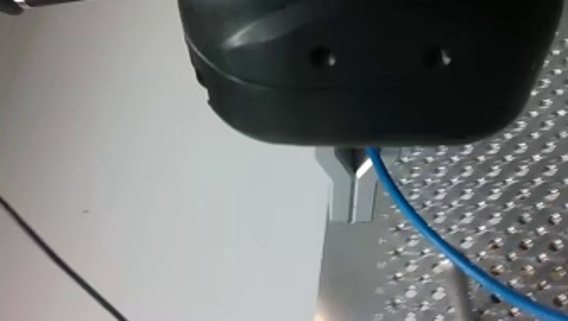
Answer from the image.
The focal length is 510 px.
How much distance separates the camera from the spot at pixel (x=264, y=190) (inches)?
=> Estimated at 18.9 in.
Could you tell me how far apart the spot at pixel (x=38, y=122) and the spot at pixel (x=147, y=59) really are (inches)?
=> That's roughly 5.9 in.
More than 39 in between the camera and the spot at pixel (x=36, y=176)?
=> No
